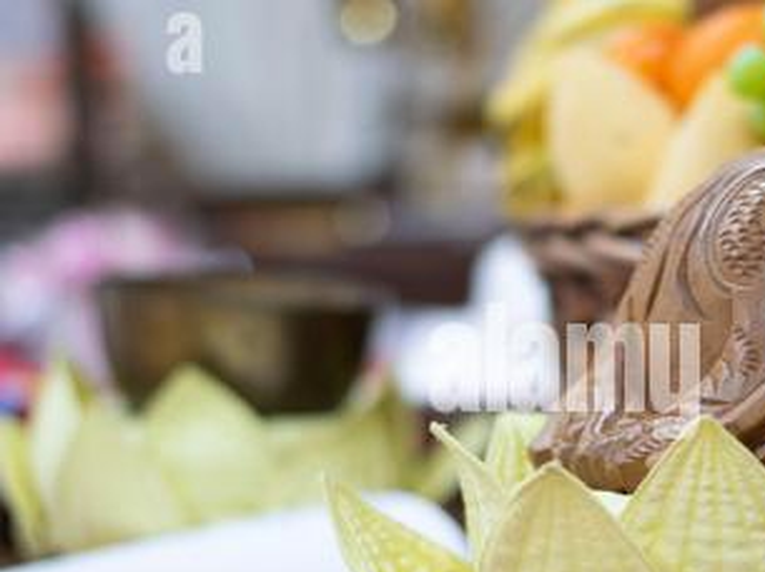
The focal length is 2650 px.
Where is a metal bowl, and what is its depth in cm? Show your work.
Position in the image: (239, 334)
Opposite edges: (104, 324), (364, 342)
Span in the image = √((364 - 104)² + (342 - 324)²) = 261 px
Actual span ≈ 13.3 cm
Distance = focal length · actual span / span in the image = 2650 · 13.3 / 261 = 135.0 cm
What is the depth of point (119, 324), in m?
1.356
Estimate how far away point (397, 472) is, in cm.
135.0
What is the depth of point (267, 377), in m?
1.343
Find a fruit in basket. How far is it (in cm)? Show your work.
Position in the image: (605, 131)
Opposite edges: (595, 51), (613, 204)
Span in the image = √((613 - 595)² + (204 - 51)²) = 154 px
Actual span ≈ 7.0 cm
Distance = focal length · actual span / span in the image = 2650 · 7.0 / 154 = 120.5 cm
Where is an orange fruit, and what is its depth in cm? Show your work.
Position in the image: (645, 48)
Opposite edges: (608, 53), (680, 38)
Span in the image = √((680 - 608)² + (53 - 38)²) = 74 px
Actual span ≈ 3.5 cm
Distance = focal length · actual span / span in the image = 2650 · 3.5 / 74 = 125.3 cm
